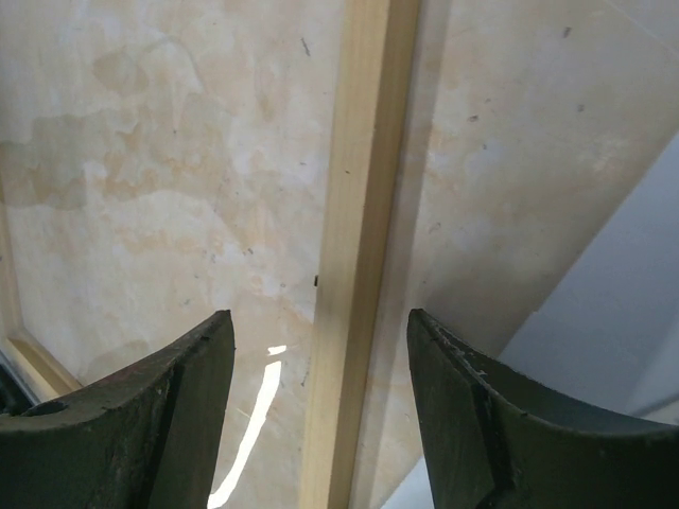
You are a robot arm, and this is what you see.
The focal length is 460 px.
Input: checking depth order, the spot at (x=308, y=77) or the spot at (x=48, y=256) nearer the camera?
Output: The spot at (x=308, y=77).
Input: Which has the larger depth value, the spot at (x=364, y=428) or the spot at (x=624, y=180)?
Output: The spot at (x=364, y=428).
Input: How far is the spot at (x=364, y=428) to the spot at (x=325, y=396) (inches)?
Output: About 0.8 in.
